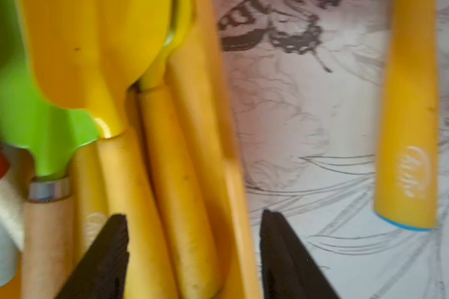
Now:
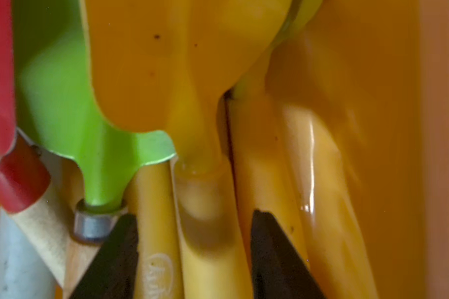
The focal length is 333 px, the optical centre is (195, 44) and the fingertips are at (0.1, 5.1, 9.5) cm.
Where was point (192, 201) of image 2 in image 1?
[108, 156]
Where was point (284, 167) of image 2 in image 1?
[179, 136]
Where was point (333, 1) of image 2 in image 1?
[198, 18]
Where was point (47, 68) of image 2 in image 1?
[3, 83]
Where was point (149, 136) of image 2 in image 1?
[80, 120]
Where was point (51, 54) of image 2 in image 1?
[5, 73]
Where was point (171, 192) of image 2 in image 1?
[98, 162]
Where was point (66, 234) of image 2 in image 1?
[24, 203]
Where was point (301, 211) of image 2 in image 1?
[195, 166]
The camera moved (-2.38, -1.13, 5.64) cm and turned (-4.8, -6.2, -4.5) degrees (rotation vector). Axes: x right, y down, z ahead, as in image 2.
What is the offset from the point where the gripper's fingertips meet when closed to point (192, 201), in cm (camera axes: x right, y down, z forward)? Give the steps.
In image 1: (108, 156)
Lens distortion: small
With the camera's turn undone = (108, 156) rotated by (4.8, 6.2, 4.5) degrees = (140, 118)
Shift in y = 118 − 201 = -83 px
Pixels from centre = 118 − 44 = 74 px
Depth = (focal length × move down − pixels from centre × move ahead) / shift = (333 × (-1.13) − 74 × 5.64) / (-83) = (-376.29 − 417.36) / (-83) = -793.65 / (-83) = 9.6 cm
Right of the camera ≈ -0.1 cm
Down from the camera ≈ 4.2 cm
Offset = (right, down, depth) − fingertips = (-0.1, 4.2, 9.6) − (0.1, 5.1, 9.5) = (-0.2, -0.9, 0.1) cm
Is that point where the fingertips would close? yes
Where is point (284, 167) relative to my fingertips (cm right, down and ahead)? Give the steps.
In image 1: (179, 136)
Lens distortion: small
With the camera's turn undone = (179, 136) rotated by (4.8, 6.2, 4.5) degrees = (209, 106)
Shift in x = 209 − 284 = -75 px
Pixels from centre = 209 − 195 = 14 px
Depth = (focal length × move right − pixels from centre × move ahead) / shift = (333 × (-2.38) − 14 × 5.64) / (-75) = (-792.54 − 78.96) / (-75) = -871.5 / (-75) = 11.6 cm
Right of the camera ≈ 3.1 cm
Down from the camera ≈ 4.0 cm
Offset = (right, down, depth) − fingertips = (3.1, 4.0, 11.6) − (0.1, 5.1, 9.5) = (3.0, -1.1, 2.1) cm
Is that point where the fingertips would close? no
